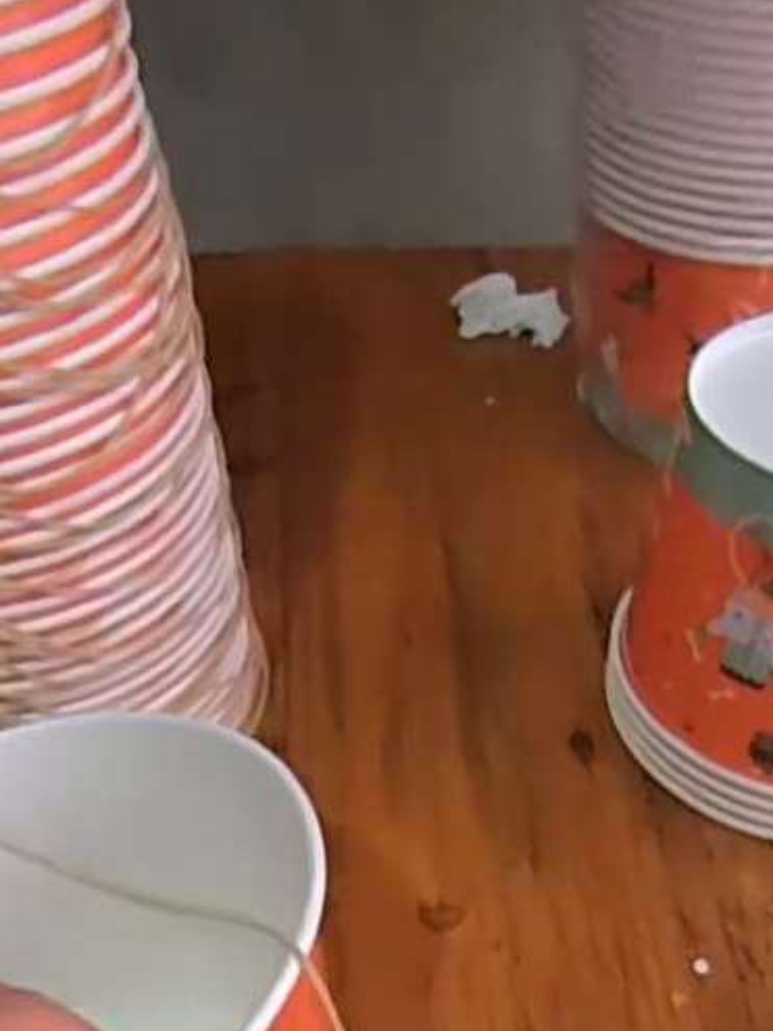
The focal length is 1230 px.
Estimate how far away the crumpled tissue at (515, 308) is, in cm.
78.4
